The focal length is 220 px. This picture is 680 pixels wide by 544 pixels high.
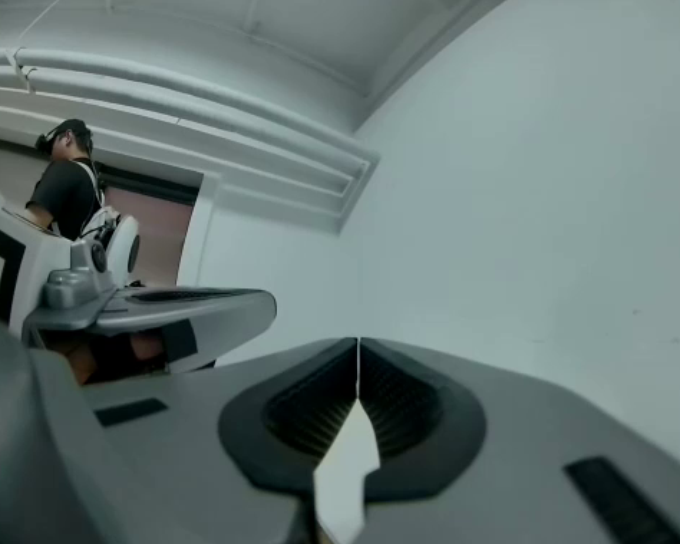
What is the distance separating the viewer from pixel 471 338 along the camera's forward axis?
2.060ft

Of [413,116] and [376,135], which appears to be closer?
[413,116]

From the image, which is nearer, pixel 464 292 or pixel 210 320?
pixel 210 320

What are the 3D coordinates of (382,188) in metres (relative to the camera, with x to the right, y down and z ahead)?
(0.229, -0.449, 1.098)

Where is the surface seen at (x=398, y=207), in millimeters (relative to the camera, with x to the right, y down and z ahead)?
(279, -306, 980)

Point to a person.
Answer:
[75, 197]

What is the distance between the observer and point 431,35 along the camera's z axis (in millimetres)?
858

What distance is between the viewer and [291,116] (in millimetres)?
897

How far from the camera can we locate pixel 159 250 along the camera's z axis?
110.3 cm

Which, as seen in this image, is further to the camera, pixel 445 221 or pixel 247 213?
pixel 247 213

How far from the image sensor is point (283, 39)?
111.6 centimetres

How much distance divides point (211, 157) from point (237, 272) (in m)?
0.706

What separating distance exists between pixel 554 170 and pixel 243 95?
124.0cm

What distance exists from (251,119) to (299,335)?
1.279m

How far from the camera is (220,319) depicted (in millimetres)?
105

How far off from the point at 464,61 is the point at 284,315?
1.667m

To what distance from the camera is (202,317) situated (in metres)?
0.097

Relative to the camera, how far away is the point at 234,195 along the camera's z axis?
1176 millimetres
